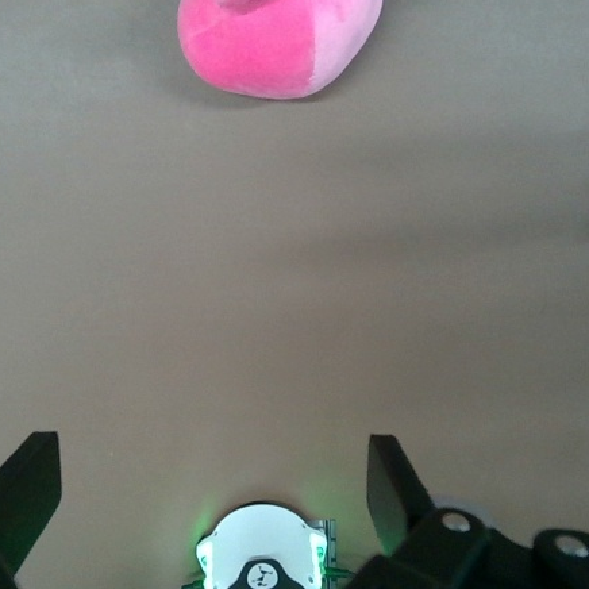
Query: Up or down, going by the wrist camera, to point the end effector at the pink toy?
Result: up
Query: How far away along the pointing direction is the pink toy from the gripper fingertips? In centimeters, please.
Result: 24.7
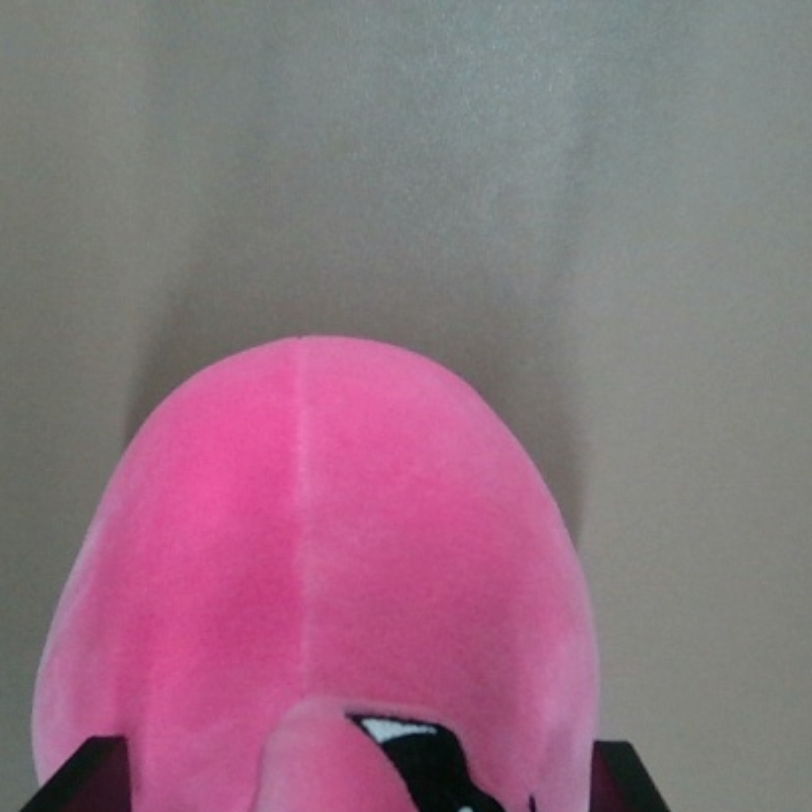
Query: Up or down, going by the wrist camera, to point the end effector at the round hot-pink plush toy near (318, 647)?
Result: up
